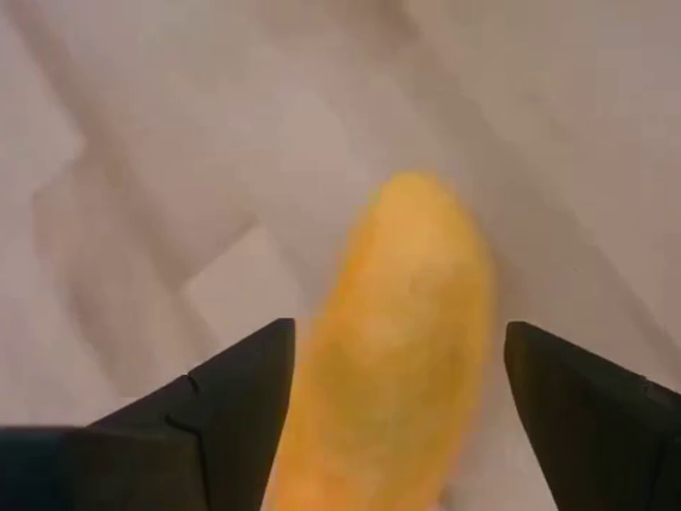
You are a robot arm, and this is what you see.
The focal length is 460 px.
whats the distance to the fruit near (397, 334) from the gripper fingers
40 millimetres
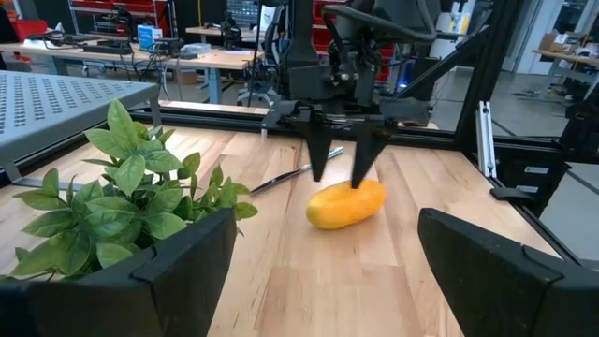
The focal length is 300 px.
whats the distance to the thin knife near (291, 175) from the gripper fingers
376 millimetres
